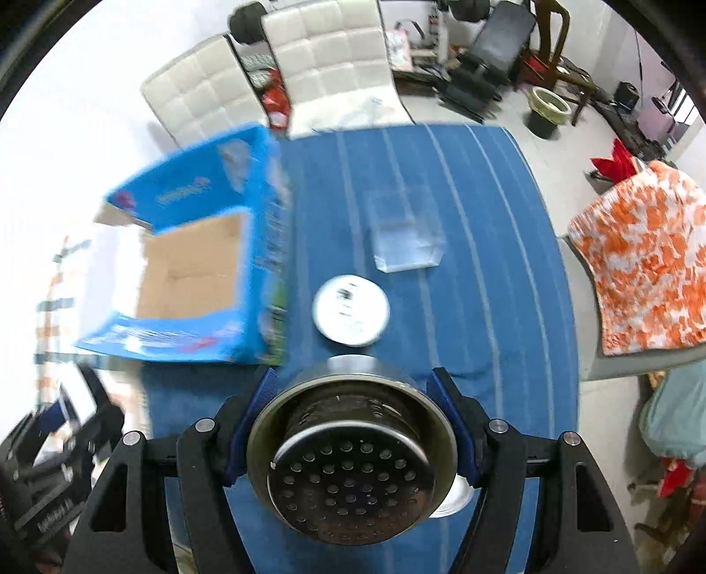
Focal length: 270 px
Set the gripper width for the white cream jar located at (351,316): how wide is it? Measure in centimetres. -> Around 7.4 cm.
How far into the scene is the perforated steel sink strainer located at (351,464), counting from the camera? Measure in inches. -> Around 2.5 in.
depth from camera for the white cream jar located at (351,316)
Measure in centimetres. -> Around 25.5 cm.
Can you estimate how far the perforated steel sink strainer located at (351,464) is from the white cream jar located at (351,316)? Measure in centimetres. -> Around 19.3 cm.
